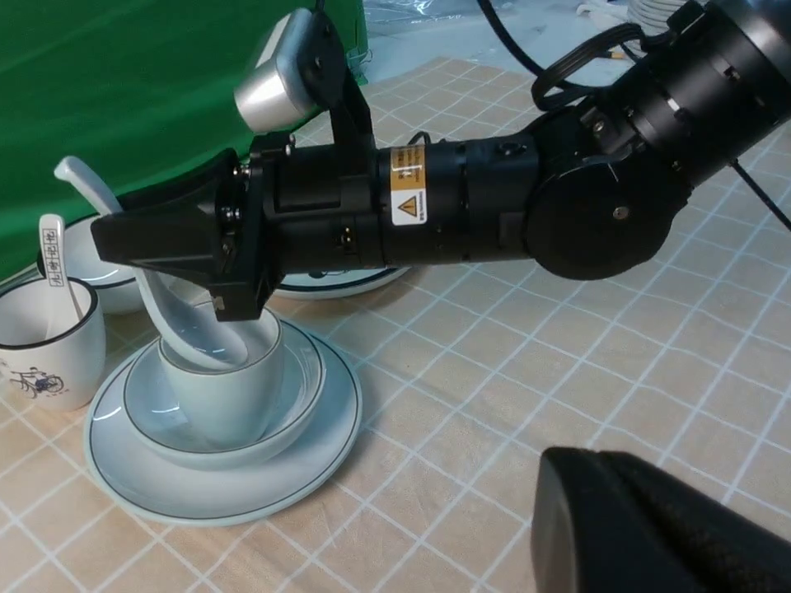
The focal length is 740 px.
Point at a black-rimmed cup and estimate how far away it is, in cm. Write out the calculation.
Pixel: (49, 363)
Endpoints: (41, 278), (41, 406)
Size in the image = 406 - 278 = 128 px
Real size: about 8.8 cm
Distance = focal length * real size / size in the image = 740 * 8.8 / 128 = 50.9 cm
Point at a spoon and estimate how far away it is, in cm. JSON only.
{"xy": [203, 340], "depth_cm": 43.6}
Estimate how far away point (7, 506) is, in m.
0.459
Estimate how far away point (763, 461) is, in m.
0.445
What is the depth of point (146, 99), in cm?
70.5
